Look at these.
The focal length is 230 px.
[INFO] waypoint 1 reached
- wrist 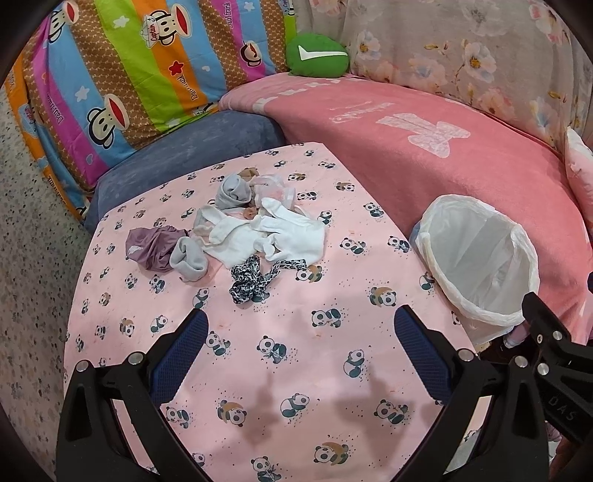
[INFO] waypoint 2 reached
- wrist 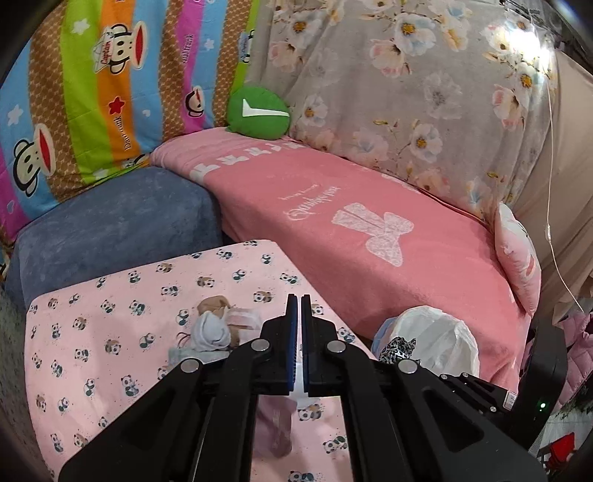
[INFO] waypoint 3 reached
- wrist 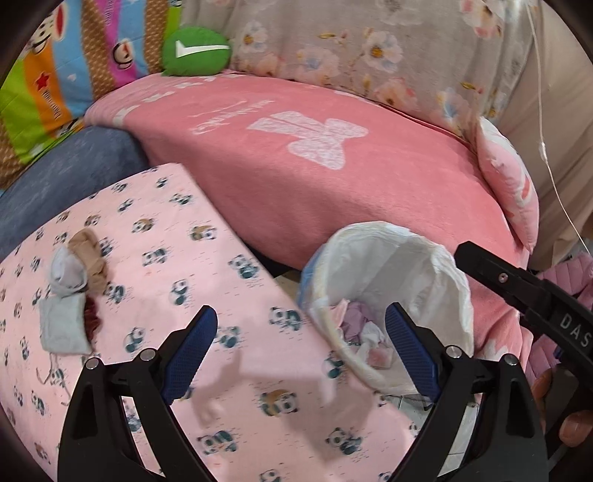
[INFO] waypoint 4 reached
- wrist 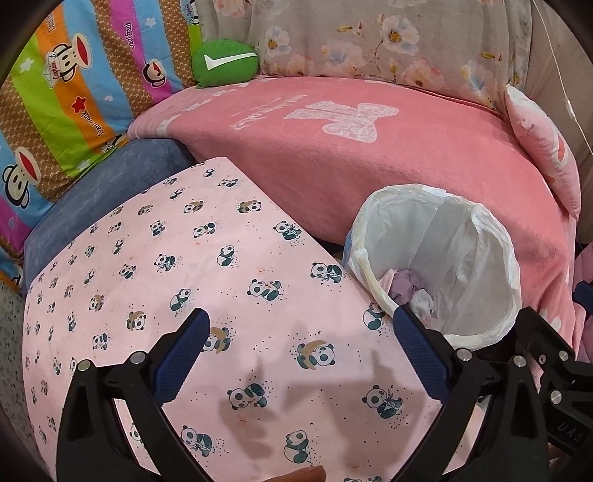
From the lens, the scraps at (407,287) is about 395 mm away.
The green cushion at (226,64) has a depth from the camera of 822 mm.
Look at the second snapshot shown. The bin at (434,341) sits 464 mm from the camera.
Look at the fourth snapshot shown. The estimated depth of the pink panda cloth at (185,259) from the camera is 271 mm.
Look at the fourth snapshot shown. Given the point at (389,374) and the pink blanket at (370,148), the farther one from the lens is the pink blanket at (370,148).
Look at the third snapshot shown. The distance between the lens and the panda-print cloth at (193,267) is 251 mm.
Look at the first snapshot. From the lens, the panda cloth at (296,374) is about 217 mm away.
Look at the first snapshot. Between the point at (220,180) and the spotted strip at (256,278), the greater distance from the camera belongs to the point at (220,180).
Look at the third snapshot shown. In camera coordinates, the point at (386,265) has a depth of 375 mm.
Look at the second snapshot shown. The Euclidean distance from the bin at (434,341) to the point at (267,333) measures 549 mm.
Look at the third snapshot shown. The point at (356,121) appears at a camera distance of 553 mm.
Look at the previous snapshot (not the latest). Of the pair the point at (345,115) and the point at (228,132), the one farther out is the point at (345,115).
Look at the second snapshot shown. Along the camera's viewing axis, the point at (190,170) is 702 mm out.
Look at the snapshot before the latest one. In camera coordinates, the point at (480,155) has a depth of 514 mm.
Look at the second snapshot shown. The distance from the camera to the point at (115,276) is 351 mm.
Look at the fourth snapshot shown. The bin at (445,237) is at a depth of 335 mm.
